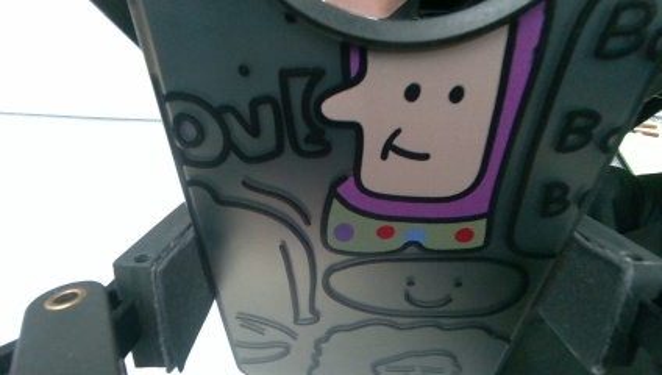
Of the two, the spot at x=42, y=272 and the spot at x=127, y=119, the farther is the spot at x=127, y=119.
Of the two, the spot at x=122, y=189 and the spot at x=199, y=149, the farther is the spot at x=122, y=189.
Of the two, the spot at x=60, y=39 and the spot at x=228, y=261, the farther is the spot at x=60, y=39.
